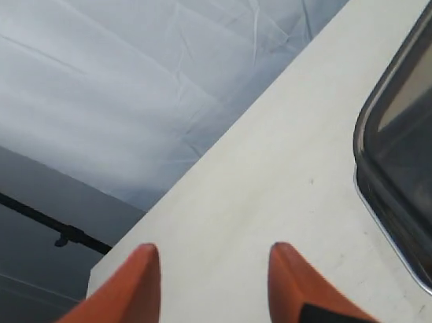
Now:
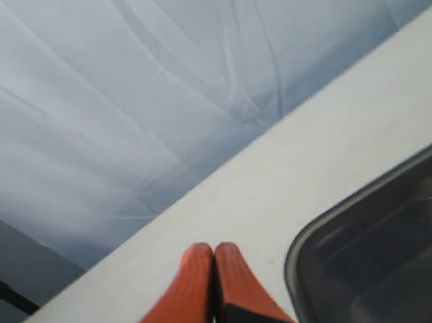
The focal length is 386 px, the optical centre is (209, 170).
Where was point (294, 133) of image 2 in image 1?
[323, 52]
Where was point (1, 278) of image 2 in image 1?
[75, 226]
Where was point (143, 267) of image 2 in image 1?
[192, 201]
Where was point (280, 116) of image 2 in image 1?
[310, 38]
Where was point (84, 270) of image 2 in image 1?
[144, 213]
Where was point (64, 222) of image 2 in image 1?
[119, 171]
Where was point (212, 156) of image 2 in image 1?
[246, 90]
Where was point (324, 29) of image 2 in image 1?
out of view
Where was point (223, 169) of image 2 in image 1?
[256, 101]
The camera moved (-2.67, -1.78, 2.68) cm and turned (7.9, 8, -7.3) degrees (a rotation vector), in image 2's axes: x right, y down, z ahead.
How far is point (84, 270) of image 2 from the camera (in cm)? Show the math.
In image 1: (144, 213)
Lens distortion: small
Without the rotation = (144, 213) rotated by (-7.9, -8, 7.3) degrees = (76, 258)
Parallax in y = 258 − 270 = -12 px
Pixels from centre = 258 − 170 = 88 px
Depth = (focal length × move down − pixels from centre × move ahead) ÷ parallax = (386 × (-1.78) − 88 × 2.68) ÷ (-12) = (-687.08 − 235.84) ÷ (-12) = -922.92 ÷ (-12) = 76.9 cm
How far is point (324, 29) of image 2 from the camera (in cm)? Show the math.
In image 1: out of view, so can't triangulate
Estimated depth ≈ 60.6 cm
